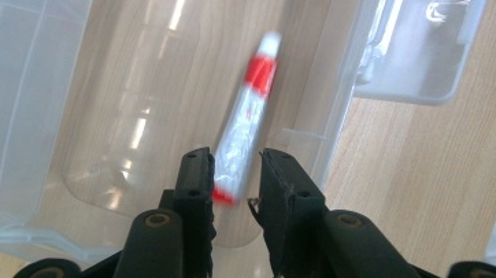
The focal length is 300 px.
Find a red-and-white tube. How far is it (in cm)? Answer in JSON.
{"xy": [234, 149], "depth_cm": 22.6}
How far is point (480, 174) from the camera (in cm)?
21.7
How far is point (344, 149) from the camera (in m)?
0.227
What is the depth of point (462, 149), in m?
0.218
